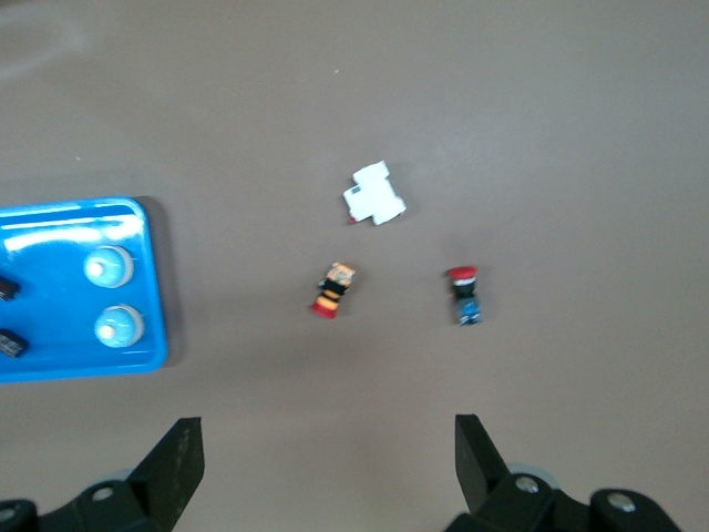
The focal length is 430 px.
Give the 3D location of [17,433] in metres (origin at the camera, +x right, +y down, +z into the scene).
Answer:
(-0.562, 0.275, 0.703)

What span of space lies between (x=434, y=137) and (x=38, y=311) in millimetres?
665

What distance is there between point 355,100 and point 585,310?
0.45 metres

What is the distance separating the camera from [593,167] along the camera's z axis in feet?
1.93

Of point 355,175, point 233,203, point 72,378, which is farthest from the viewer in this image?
point 72,378

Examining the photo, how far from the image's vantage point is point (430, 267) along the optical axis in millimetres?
622

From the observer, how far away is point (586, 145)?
0.59 m

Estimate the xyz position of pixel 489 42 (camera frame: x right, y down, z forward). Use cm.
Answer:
(17.9, -30.5, 57.7)

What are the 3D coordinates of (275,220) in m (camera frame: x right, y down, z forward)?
(-0.120, -0.070, 0.628)

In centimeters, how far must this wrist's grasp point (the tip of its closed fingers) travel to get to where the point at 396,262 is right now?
47.1

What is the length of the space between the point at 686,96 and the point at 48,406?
3.464 ft

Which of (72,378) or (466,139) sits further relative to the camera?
(72,378)

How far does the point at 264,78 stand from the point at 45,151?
35.0cm

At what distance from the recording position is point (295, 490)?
2.242 ft

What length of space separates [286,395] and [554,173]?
510 millimetres

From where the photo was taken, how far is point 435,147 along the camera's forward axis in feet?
1.97

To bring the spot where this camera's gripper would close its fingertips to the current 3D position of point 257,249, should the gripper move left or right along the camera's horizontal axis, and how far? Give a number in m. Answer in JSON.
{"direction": "left", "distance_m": 0.137}

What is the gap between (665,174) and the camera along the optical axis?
583mm

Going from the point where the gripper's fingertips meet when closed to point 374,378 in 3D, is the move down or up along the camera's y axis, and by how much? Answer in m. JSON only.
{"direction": "down", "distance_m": 0.108}

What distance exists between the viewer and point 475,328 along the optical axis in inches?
24.79

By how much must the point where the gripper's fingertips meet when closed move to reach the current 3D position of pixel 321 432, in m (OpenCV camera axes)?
(-0.044, 0.198, 0.503)

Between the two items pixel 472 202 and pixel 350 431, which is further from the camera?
pixel 350 431

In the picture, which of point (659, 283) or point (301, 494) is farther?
point (301, 494)

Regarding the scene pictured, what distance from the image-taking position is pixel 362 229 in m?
0.62

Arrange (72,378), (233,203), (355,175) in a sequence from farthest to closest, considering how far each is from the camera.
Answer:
(72,378) → (233,203) → (355,175)

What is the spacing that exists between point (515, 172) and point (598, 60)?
18.0 cm

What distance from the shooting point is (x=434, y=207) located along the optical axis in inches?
24.03
